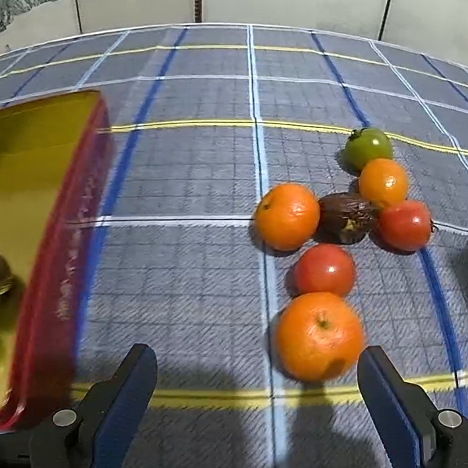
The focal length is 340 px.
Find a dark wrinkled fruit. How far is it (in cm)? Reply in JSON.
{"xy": [345, 215], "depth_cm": 18.3}
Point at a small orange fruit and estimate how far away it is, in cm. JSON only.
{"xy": [384, 182], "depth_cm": 20.3}
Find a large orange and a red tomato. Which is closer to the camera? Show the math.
Large orange: pixel (319, 335), depth ≈ 13.7 cm
Red tomato: pixel (323, 269), depth ≈ 16.3 cm
Comparison: 13.7 < 16.3
Answer: large orange
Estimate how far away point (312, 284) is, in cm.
16.3
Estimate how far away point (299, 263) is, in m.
0.171
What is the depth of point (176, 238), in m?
0.199
